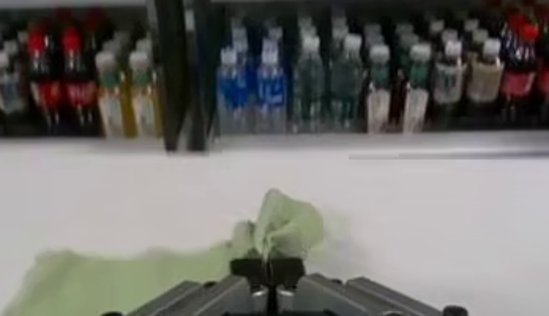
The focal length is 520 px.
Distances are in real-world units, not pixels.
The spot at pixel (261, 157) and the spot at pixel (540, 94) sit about nine hundred thirty-seven millimetres from each other.
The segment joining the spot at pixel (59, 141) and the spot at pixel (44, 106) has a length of eighty millimetres.
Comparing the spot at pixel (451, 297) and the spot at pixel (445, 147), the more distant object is the spot at pixel (445, 147).
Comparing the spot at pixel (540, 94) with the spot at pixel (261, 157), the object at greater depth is the spot at pixel (540, 94).
